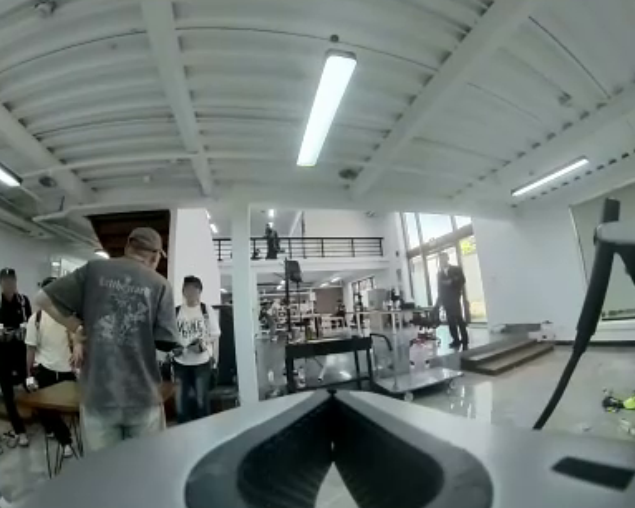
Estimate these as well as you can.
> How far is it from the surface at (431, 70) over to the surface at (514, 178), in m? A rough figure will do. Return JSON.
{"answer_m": 2.6}
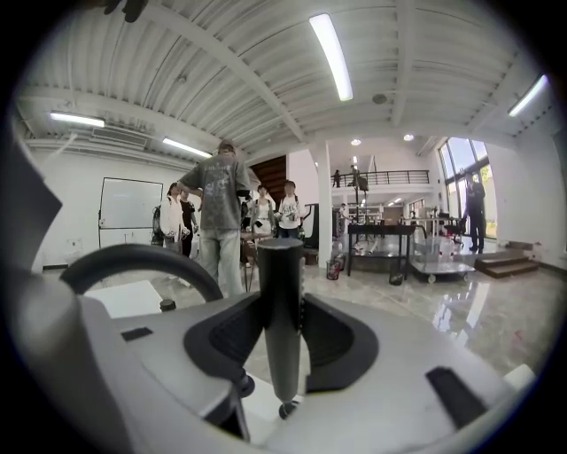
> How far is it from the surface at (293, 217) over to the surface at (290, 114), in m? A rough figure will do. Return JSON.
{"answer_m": 1.9}
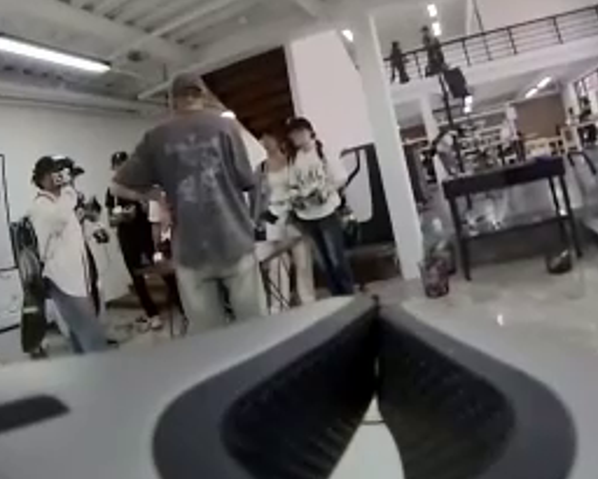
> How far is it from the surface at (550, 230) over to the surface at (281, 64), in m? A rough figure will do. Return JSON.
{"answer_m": 3.7}
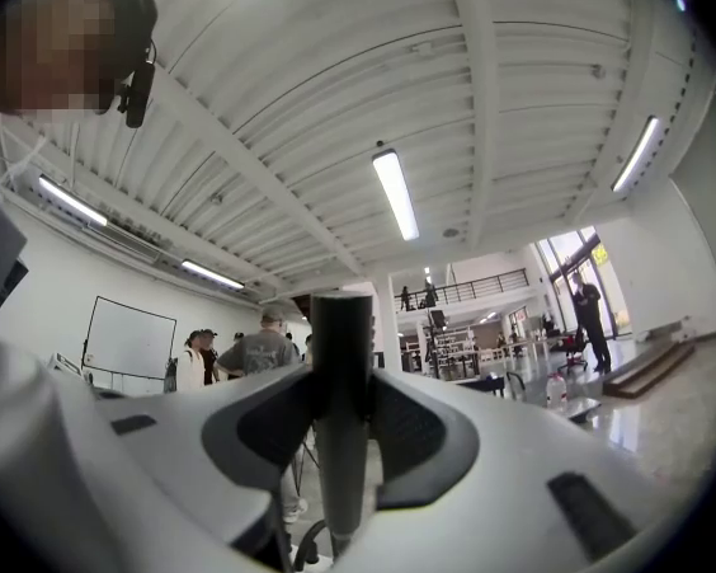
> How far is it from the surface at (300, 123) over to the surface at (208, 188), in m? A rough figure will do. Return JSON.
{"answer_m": 1.2}
